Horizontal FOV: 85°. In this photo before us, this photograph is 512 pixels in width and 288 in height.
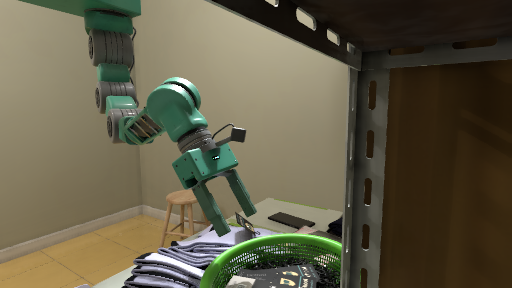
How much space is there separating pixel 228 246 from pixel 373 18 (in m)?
0.648

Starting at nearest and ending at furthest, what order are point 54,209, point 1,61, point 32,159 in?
point 1,61 < point 32,159 < point 54,209

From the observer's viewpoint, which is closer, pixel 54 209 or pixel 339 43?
pixel 339 43

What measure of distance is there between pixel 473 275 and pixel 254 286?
319mm

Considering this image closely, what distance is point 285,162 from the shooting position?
2012mm

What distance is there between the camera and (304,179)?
6.379ft

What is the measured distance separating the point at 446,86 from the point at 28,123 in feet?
8.776

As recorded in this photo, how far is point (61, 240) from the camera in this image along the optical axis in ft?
7.760

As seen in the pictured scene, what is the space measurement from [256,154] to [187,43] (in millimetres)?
1145

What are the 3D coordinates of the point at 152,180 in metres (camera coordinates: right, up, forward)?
(-1.059, -0.373, 2.879)

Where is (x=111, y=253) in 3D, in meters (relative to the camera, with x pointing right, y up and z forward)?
(-1.121, -0.850, 2.184)

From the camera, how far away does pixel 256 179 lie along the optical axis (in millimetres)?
2166

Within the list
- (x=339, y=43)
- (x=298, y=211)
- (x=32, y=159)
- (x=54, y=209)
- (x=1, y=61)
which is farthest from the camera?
(x=54, y=209)

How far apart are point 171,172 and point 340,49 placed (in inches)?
104.90

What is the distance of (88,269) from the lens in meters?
1.967

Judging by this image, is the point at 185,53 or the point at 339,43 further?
the point at 185,53

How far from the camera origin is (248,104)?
213.5cm

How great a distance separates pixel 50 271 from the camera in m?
1.943

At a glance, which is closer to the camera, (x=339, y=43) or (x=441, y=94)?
(x=339, y=43)

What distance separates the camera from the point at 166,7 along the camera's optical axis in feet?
8.228

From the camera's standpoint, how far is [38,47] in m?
2.158

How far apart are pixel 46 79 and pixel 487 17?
275.2 centimetres

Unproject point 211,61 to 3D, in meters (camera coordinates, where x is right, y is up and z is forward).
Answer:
(-0.362, 0.671, 2.289)
